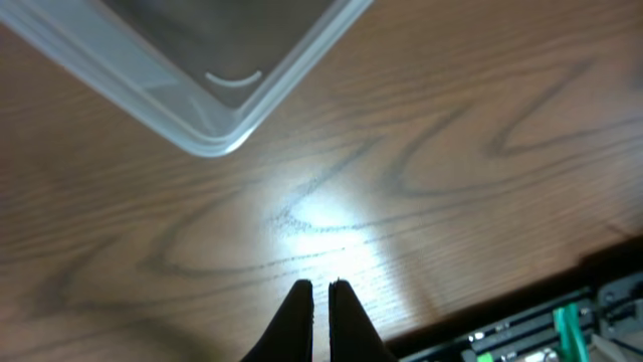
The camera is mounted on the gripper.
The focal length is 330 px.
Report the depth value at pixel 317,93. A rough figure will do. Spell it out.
Ten inches

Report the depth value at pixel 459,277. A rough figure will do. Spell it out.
Twelve inches

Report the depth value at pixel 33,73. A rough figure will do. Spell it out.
Nine inches

